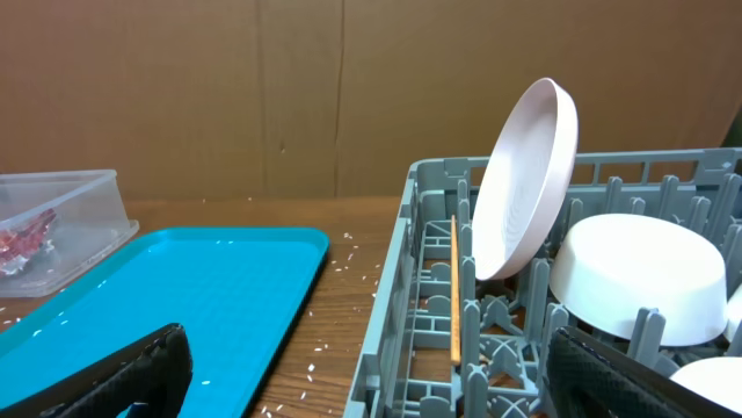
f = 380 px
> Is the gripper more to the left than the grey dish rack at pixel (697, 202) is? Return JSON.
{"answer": true}
